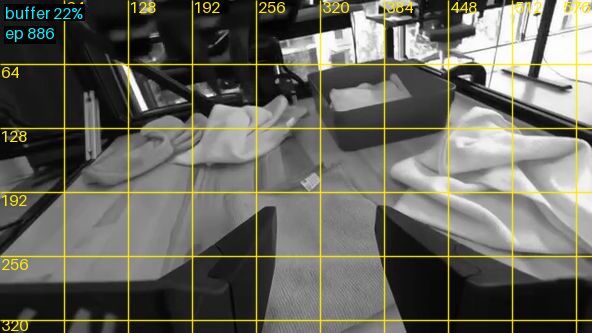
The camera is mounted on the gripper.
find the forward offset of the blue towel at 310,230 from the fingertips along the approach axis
Something like 6.8 in.
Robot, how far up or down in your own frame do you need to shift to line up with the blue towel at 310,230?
Target offset 4.5 in down.
